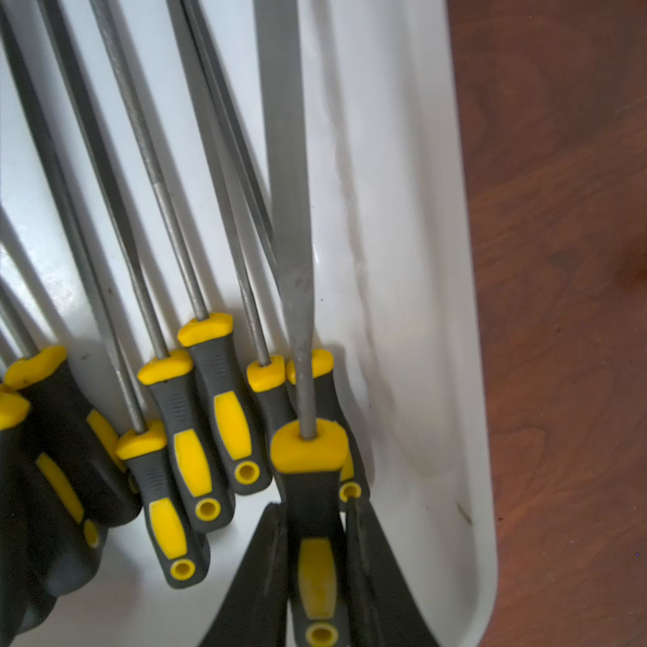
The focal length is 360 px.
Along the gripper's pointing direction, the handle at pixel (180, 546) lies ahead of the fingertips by 17 mm.
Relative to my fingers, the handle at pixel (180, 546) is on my left.
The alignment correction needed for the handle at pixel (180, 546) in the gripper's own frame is 50 mm left and 35 mm down.
